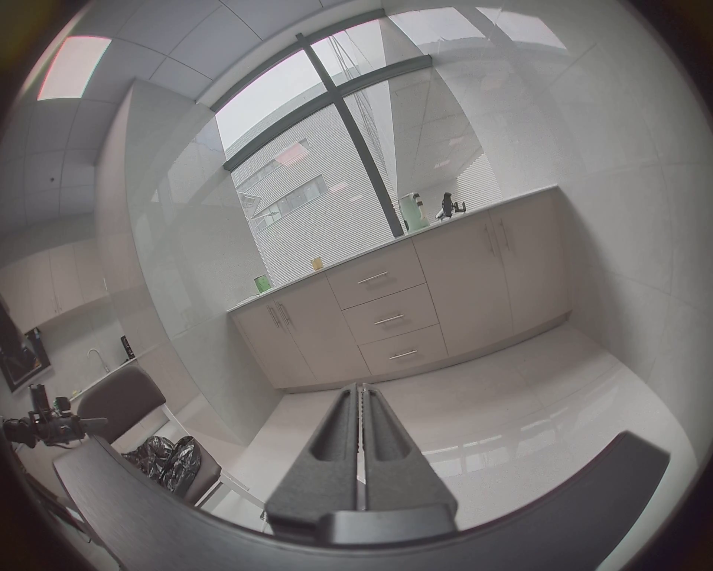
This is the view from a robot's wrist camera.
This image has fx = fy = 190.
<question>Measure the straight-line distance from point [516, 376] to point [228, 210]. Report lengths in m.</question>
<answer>2.23 m or so.</answer>
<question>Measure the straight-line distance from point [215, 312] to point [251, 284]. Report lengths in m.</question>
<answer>0.41 m or so.</answer>
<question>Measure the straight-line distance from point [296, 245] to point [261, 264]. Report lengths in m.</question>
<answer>0.38 m or so.</answer>
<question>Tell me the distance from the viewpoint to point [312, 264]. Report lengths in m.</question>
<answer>Estimated at 1.38 m.</answer>
